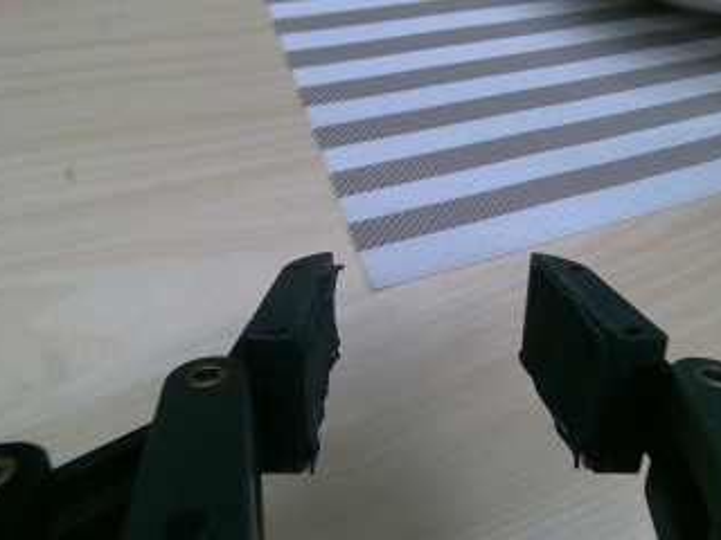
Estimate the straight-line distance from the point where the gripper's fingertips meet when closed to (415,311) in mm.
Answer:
40

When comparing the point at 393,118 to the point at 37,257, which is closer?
the point at 37,257

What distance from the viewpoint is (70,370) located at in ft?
0.455

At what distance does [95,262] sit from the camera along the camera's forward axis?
15.5cm

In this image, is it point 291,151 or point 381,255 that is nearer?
point 381,255

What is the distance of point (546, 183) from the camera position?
18.0 cm

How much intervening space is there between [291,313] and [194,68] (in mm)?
157

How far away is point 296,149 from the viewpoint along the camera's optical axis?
0.182 metres

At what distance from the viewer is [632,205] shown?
0.582 ft

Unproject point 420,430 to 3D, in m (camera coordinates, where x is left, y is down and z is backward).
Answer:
(-0.017, 0.045, -0.134)

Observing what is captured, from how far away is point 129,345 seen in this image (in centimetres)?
14.3

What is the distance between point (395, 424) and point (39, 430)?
9.2 cm

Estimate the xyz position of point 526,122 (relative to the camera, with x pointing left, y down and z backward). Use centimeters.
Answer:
(-6.8, -6.0, -19.6)

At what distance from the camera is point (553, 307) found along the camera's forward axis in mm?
89

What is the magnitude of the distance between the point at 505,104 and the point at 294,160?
0.303ft

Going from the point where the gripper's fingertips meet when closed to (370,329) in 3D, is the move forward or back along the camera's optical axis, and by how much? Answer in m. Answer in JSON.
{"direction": "forward", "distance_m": 0.036}

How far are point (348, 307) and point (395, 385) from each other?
28 millimetres

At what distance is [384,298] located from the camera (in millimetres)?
154

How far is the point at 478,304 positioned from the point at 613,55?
15.5 cm

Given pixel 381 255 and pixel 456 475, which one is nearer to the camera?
pixel 456 475

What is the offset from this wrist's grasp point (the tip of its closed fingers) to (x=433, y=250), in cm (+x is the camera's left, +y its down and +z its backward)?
(-0.8, -1.4, -5.0)

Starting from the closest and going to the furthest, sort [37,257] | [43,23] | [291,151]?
[37,257], [291,151], [43,23]

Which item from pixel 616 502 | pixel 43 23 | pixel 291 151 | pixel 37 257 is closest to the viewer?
pixel 616 502

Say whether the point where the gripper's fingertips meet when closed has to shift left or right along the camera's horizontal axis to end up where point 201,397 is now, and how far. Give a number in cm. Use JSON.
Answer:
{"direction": "left", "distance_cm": 3.8}

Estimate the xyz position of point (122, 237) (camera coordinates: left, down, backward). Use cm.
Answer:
(7.5, -1.0, -16.0)

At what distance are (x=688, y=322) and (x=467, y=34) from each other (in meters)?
0.155

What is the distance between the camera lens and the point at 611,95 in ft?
0.681
